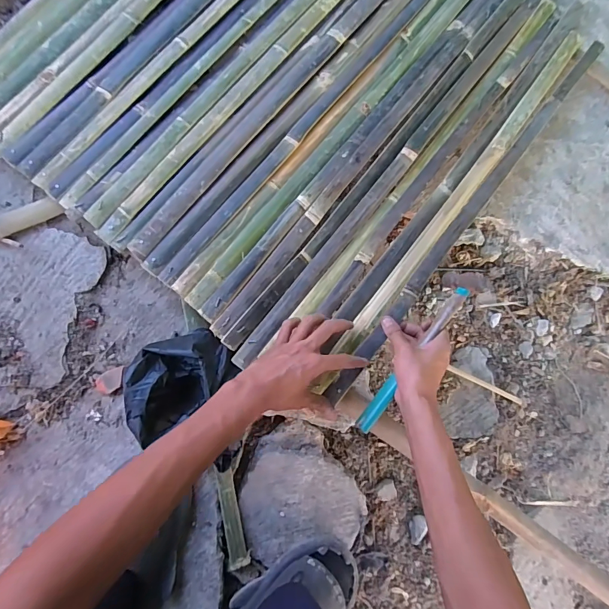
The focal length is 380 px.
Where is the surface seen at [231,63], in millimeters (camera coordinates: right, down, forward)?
(-126, -418, 655)

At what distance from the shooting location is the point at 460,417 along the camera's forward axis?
0.67m

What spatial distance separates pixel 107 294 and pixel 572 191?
877 millimetres

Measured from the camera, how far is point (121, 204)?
600 millimetres

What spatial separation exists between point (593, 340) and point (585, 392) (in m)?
0.10

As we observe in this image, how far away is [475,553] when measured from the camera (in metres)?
0.39

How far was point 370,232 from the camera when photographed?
61.1 centimetres

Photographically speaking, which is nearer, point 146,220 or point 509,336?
point 146,220

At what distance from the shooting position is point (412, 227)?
63.0cm

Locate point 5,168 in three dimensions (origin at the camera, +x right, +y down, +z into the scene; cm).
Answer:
(-49.7, -22.6, 62.8)

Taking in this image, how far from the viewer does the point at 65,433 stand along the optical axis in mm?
595

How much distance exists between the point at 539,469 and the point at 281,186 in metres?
0.68

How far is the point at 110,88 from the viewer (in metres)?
0.63

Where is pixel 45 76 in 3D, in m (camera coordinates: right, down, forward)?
(-0.429, -0.377, 0.626)

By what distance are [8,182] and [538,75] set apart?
3.189 ft

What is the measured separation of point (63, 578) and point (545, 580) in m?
0.76

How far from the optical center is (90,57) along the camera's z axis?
0.64m

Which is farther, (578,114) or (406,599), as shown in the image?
(578,114)

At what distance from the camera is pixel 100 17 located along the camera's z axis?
0.64 meters

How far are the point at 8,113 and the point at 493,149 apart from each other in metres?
0.82

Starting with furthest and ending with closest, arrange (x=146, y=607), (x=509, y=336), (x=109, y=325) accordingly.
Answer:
(x=509, y=336) > (x=109, y=325) > (x=146, y=607)

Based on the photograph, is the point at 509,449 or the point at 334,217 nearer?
the point at 334,217

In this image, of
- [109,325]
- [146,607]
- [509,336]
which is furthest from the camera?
[509,336]
